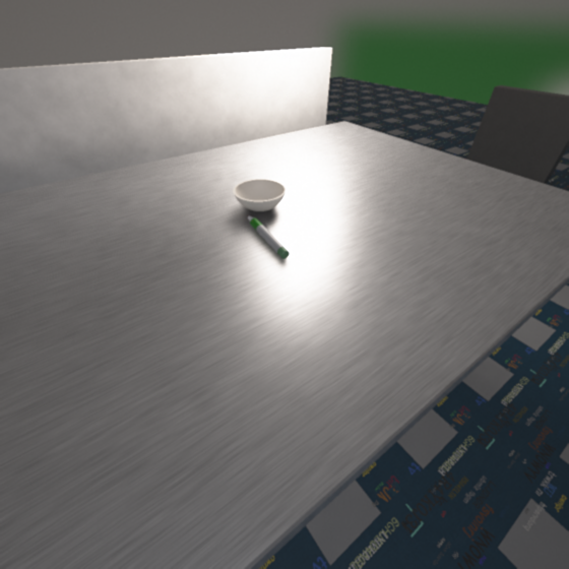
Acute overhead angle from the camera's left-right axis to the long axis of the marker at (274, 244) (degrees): 60 degrees
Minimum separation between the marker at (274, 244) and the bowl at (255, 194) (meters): 0.014 m
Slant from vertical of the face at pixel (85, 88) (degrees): 0 degrees
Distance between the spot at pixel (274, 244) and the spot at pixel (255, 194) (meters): 0.168 m
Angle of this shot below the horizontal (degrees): 41 degrees
